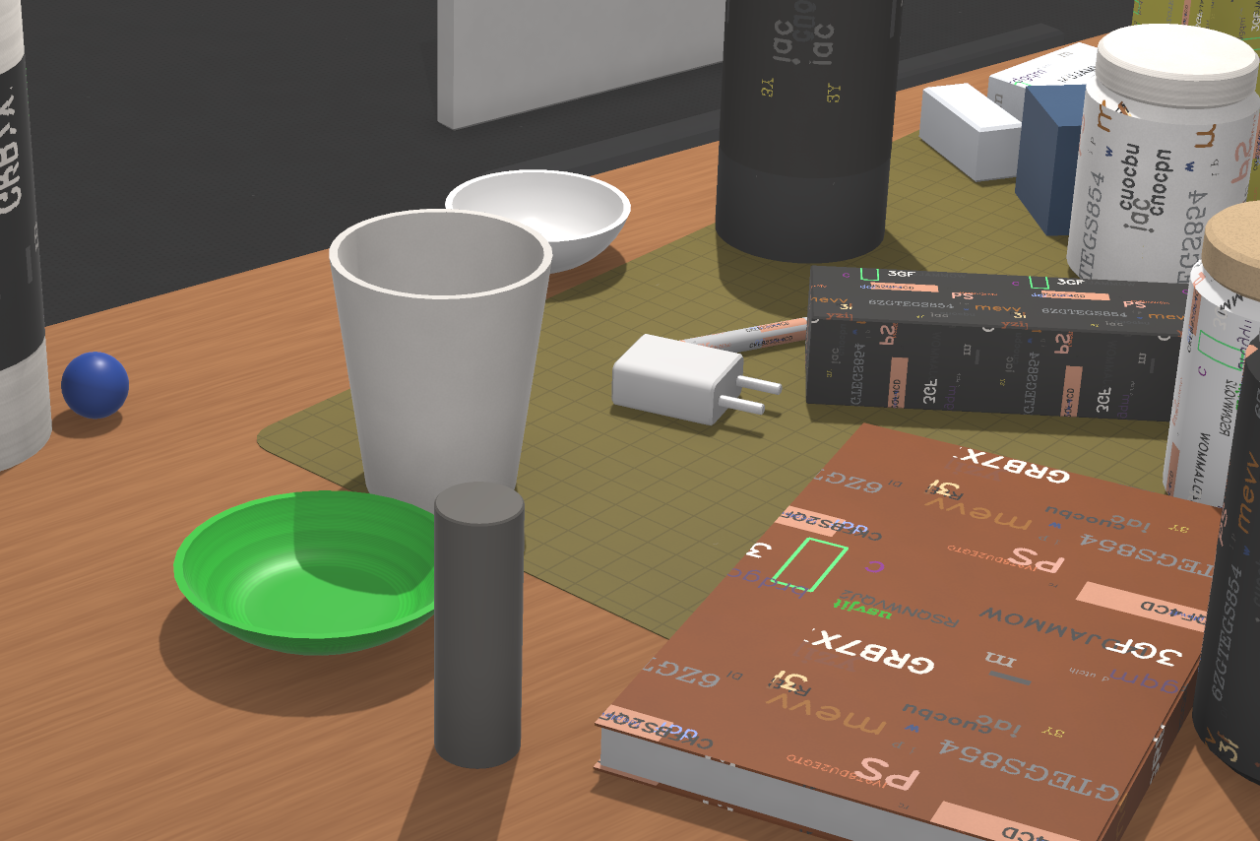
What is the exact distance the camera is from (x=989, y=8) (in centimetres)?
370.1

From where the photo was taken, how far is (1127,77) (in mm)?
1124

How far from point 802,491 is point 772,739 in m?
0.158

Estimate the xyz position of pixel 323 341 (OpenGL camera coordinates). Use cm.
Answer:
(-12.4, 3.2, -110.9)

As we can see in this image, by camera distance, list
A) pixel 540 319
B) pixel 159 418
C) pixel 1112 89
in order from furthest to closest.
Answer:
1. pixel 1112 89
2. pixel 159 418
3. pixel 540 319

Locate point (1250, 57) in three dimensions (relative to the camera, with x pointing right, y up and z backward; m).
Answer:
(0.258, 0.151, -1.135)

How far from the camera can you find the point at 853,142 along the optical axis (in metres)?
1.171

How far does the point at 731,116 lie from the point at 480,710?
1.384 feet

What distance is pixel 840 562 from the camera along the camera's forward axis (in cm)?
92.8

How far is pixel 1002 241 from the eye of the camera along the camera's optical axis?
1.220m

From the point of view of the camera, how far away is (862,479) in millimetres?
982

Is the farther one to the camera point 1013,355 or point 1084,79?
point 1084,79

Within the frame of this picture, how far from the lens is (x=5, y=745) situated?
847 millimetres

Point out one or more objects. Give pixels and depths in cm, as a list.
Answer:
- bowl (312, 571): 93.9 cm

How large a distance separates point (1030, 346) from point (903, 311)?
0.166 ft

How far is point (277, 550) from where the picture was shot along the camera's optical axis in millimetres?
943

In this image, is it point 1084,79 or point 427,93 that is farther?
point 427,93

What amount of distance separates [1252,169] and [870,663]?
459mm
